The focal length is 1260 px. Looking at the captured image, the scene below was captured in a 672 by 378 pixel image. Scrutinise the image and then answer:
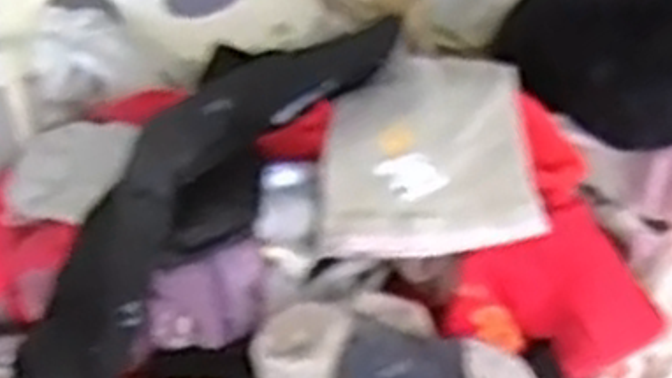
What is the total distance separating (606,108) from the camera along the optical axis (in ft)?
1.75

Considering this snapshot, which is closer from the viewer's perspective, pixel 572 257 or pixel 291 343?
pixel 291 343

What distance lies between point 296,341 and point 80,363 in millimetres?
102

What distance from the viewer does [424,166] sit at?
1.751 ft

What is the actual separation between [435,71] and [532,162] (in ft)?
0.22

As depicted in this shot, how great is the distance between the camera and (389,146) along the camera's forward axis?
538 mm

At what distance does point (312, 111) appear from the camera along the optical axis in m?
0.59

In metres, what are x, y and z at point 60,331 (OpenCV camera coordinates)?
(-0.114, 0.059, 0.522)

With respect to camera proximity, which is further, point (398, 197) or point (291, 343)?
point (398, 197)

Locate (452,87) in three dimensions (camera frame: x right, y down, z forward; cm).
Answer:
(5.2, -4.5, 55.7)

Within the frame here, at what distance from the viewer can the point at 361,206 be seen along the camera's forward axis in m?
0.54

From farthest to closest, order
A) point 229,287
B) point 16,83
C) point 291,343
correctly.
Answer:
point 16,83 > point 229,287 > point 291,343

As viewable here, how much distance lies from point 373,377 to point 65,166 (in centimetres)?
19.1

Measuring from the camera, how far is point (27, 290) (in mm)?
587

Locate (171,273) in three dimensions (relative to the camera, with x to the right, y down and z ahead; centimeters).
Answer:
(-6.8, 3.5, 52.5)

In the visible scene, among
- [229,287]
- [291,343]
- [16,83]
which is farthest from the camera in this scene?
[16,83]

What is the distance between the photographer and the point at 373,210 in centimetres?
53.4

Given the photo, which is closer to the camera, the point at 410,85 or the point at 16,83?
the point at 410,85

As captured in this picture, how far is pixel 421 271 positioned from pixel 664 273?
113 millimetres

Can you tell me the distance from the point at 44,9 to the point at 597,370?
400 mm

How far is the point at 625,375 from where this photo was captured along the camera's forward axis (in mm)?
547

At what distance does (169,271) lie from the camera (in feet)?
1.72

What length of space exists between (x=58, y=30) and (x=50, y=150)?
15.1 centimetres
